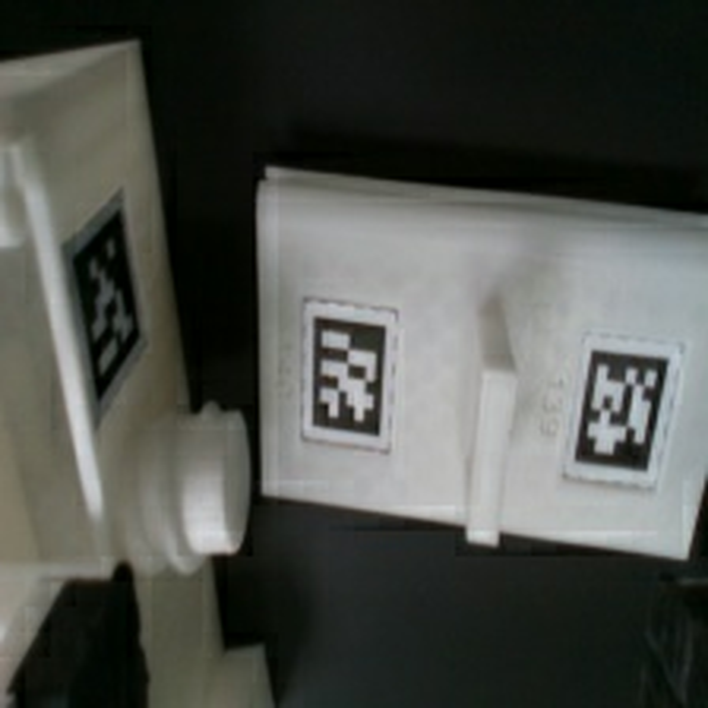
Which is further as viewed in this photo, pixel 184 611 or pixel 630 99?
pixel 184 611

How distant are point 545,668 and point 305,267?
0.118m

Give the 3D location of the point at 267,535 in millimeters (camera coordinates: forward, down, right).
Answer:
(171, 36, -32)

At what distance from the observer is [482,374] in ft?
0.392

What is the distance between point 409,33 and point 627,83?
56 millimetres

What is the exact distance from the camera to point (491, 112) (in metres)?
0.132

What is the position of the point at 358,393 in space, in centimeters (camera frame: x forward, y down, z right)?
(14.2, 0.7, 0.0)

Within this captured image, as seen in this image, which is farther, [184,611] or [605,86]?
[184,611]

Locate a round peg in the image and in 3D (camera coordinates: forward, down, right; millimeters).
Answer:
(197,491), at (122, 20, -40)

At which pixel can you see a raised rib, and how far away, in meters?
(507, 412), 0.119 meters

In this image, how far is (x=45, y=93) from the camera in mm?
99

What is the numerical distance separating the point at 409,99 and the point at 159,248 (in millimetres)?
75

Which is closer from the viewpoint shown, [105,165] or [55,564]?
[105,165]

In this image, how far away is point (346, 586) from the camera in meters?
0.174

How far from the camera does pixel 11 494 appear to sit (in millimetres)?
173

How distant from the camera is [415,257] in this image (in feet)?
0.429

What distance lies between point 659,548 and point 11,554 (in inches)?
8.40

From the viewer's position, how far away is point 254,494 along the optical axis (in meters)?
0.168

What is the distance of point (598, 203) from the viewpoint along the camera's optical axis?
0.131 m
